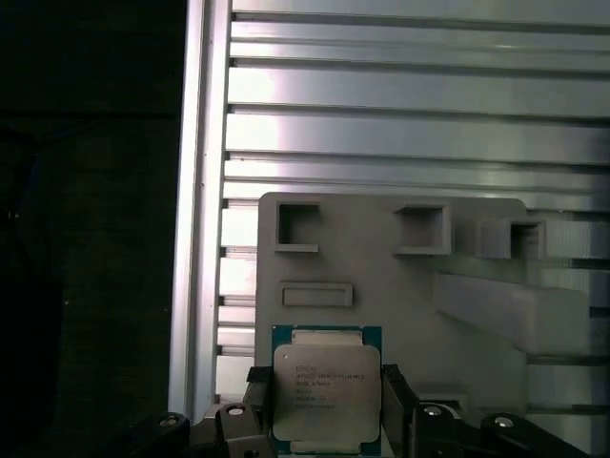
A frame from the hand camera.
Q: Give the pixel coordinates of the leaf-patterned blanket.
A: I can't spot any leaf-patterned blanket.
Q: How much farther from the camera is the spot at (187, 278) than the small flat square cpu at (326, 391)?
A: 0.160 metres
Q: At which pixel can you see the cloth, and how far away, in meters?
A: I don't see any cloth in this image.
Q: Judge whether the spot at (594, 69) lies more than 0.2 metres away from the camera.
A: yes
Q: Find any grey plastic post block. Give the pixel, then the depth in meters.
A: (400, 287), 0.303 metres
